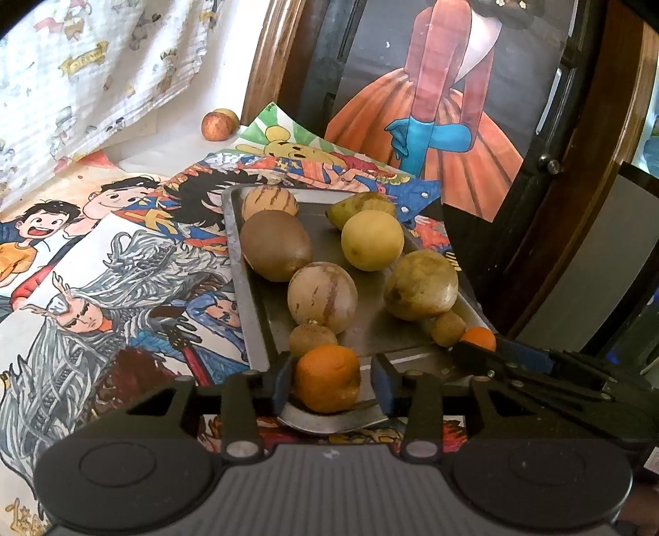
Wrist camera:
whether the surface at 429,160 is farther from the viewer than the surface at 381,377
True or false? true
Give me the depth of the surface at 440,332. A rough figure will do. 0.22 m from the camera.
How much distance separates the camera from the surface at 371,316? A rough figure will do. 0.24 m from the camera.
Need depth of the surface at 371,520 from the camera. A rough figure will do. Somewhere near 0.04 m.
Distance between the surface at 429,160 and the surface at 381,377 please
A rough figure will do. Roughly 0.85 m.
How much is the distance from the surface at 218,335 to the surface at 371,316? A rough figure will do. Approximately 0.12 m.
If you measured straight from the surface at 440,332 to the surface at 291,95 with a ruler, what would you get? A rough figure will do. I'd say 0.80 m.
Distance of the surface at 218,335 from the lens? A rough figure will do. The camera is 0.17 m from the surface at 218,335.
